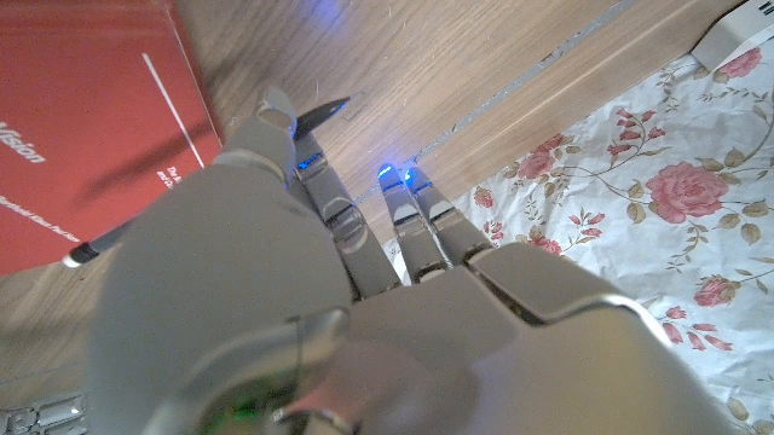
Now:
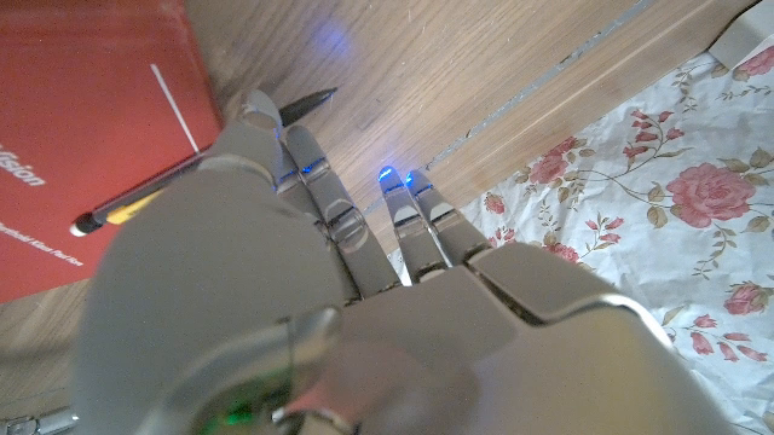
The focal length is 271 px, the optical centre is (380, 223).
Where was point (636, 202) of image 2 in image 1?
[617, 198]
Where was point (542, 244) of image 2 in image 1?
[527, 238]
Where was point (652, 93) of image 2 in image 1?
[637, 93]
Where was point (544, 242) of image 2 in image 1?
[530, 236]
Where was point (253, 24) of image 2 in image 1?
[239, 18]
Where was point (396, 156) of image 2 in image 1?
[383, 147]
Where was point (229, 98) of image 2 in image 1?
[219, 85]
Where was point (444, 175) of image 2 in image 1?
[432, 168]
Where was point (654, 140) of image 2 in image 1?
[637, 139]
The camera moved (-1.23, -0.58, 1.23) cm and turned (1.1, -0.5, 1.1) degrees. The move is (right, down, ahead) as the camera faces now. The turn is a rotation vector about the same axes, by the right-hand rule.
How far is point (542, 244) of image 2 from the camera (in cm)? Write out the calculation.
Same point in image 1: (527, 238)
Lens distortion: small
Corrected for the turn = (527, 238) rotated by (-1.1, 0.5, -1.1) degrees = (531, 240)
Parallax in x = 531 - 542 = -11 px
Pixels from centre = 531 - 380 = 151 px
Depth = (focal length · move right - pixels from centre · move ahead) / parallax = (271 · (-1.23) - 151 · 1.23) / (-11) = (-333.33 - 185.73) / (-11) = -519.06 / (-11) = 47.2 cm
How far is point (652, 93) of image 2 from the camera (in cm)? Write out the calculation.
Same point in image 1: (637, 93)
Lens distortion: small, but non-square pixels can throw off triangulation
Depth by eye ≈ 44.1 cm
